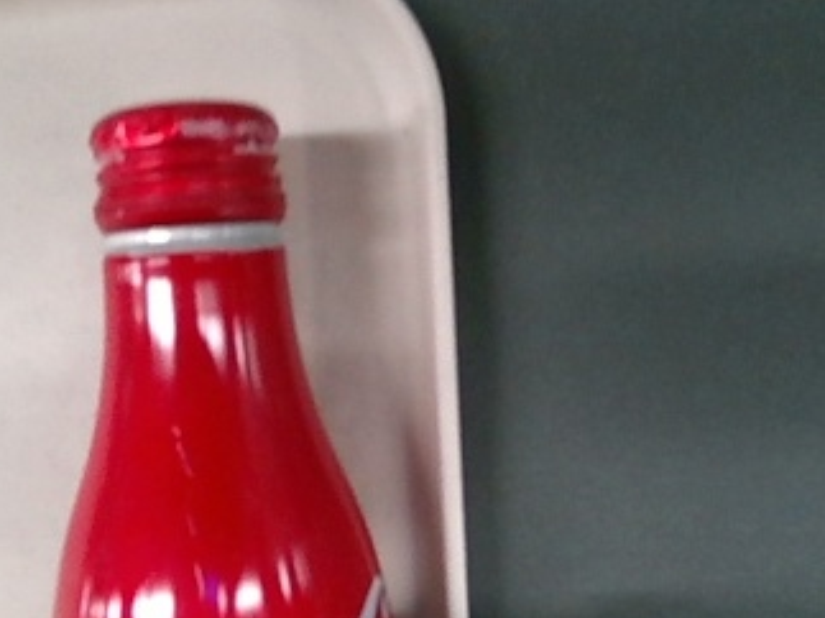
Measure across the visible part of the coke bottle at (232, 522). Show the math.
Physical span ≈ 4.4 cm
Edge pixels: (67, 534), (360, 514)
Span in pixels = √((360 - 67)² + (534 - 514)²) = 294 px
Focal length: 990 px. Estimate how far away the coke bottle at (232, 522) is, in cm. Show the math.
Depth = focal length · physical span / span in pixels = 990 · 4.4 / 294 = 14.8 cm
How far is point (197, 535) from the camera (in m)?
0.137
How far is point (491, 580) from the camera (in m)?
0.176
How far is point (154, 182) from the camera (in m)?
0.141
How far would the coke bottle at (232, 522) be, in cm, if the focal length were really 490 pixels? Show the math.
Depth = focal length · physical span / span in pixels = 490 · 4.4 / 294 = 7.3 cm
